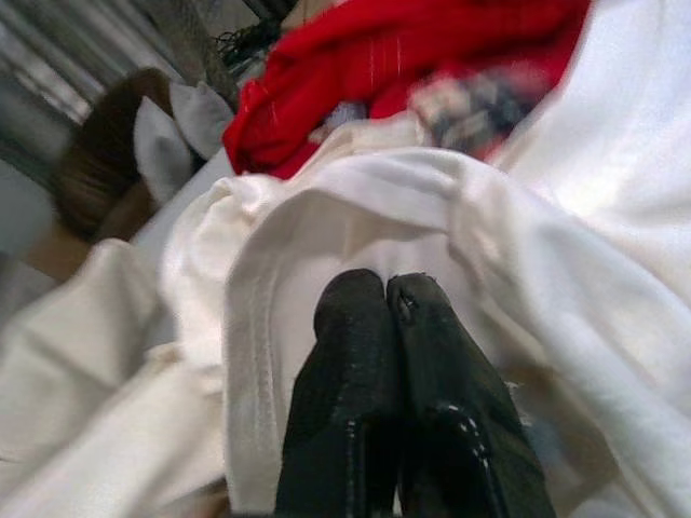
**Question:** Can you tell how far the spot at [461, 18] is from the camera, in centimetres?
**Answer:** ~23.3 cm.

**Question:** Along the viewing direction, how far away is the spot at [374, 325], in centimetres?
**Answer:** ~7.3 cm.

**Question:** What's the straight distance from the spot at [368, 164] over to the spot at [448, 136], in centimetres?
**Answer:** ~8.8 cm.

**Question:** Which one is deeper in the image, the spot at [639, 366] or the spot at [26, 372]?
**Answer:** The spot at [26, 372].

